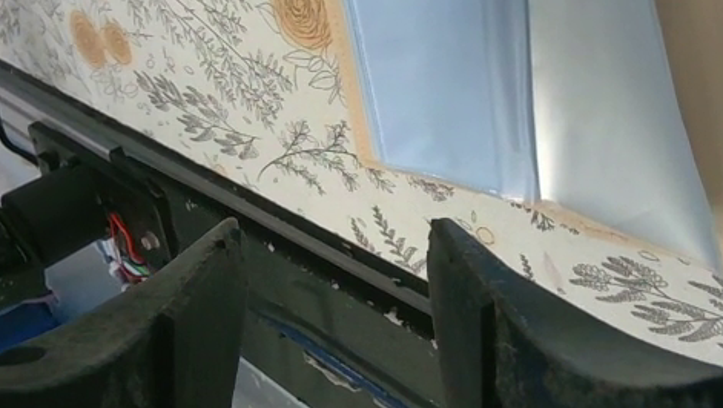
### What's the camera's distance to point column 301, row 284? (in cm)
The camera sees point column 301, row 284 at a depth of 37.0 cm.

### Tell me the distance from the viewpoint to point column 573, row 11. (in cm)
Measured from the camera, point column 573, row 11 is 17.7 cm away.

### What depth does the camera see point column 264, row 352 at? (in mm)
Seen from the camera, point column 264, row 352 lies at a depth of 436 mm.

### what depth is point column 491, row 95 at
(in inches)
The depth of point column 491, row 95 is 8.2 in.

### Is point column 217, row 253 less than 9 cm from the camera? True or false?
false

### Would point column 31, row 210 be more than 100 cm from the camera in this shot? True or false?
false

